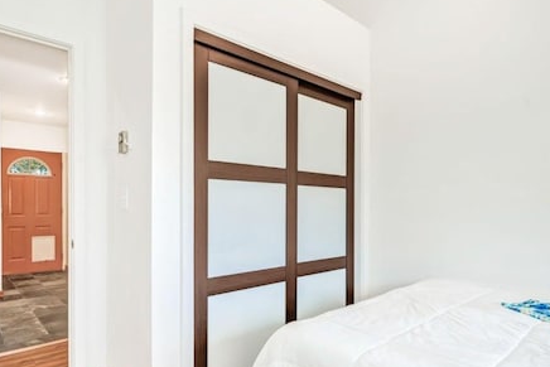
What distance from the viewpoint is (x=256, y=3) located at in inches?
87.4

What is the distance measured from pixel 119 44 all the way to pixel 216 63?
23.7 inches

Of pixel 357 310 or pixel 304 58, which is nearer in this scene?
pixel 357 310

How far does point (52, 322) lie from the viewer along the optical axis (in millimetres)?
3473

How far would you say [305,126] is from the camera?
2619mm

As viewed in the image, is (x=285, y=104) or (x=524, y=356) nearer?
(x=524, y=356)

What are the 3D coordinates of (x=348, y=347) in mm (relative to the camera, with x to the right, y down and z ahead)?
(253, 564, 1214)

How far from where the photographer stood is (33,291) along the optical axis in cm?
468

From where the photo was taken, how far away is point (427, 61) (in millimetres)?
2780

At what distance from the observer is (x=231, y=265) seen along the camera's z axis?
2.07 m

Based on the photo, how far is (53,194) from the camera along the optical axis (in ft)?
20.5

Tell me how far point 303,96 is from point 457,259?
157 centimetres

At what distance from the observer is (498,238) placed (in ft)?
7.75

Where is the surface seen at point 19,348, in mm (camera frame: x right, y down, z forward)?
(-2028, 1316, 2830)

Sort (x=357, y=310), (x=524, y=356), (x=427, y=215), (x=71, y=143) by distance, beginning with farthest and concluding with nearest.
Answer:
1. (x=427, y=215)
2. (x=71, y=143)
3. (x=357, y=310)
4. (x=524, y=356)

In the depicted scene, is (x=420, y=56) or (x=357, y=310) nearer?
(x=357, y=310)

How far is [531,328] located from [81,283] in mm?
2316

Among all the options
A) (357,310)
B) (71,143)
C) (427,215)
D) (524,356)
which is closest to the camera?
(524,356)

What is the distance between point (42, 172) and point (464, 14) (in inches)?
251

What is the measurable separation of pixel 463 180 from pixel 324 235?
1.04 metres

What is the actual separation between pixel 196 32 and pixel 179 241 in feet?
3.55

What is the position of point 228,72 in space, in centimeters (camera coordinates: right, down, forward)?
(-26, -62, 211)

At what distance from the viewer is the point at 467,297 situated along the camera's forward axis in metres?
1.89
